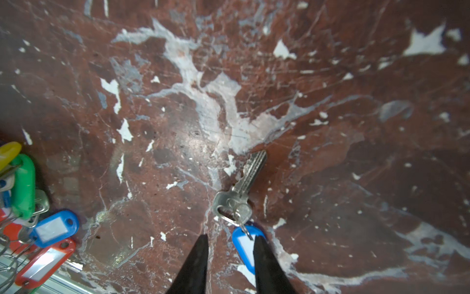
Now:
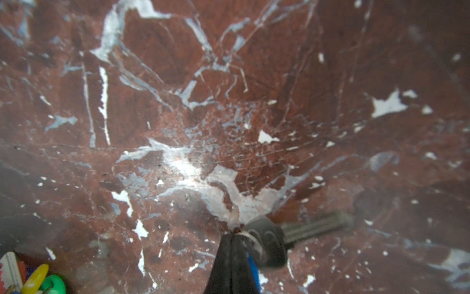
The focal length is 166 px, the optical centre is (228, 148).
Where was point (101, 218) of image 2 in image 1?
[86, 108]
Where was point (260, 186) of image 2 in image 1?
[261, 109]
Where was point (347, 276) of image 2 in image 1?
[316, 227]
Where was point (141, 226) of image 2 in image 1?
[127, 127]
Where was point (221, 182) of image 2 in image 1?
[221, 95]
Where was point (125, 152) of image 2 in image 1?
[124, 31]
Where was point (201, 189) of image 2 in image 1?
[198, 99]
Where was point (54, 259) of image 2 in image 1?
[30, 144]
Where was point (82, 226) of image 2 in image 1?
[64, 113]
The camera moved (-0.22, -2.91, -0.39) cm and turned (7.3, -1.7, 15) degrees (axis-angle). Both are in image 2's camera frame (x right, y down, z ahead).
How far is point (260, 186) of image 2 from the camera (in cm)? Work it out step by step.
Match in image 1: (261, 109)
Lens distortion: small
Corrected for the turn = (261, 109) rotated by (-7.3, 1.7, -15) degrees = (257, 123)
Parallax in y = 123 − 186 = -63 px
Pixels from centre = 123 − 148 = -25 px
Depth = (focal length × move down − pixels from centre × move ahead) ÷ parallax = (166 × (-2.91) − (-25) × (-0.39)) ÷ (-63) = (-483.06 − 9.75) ÷ (-63) = -492.81 ÷ (-63) = 7.8 cm
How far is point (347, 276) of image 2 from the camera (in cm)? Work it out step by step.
Match in image 1: (316, 227)
Lens distortion: small, but non-square pixels can throw off triangulation
Depth ≈ 9.7 cm
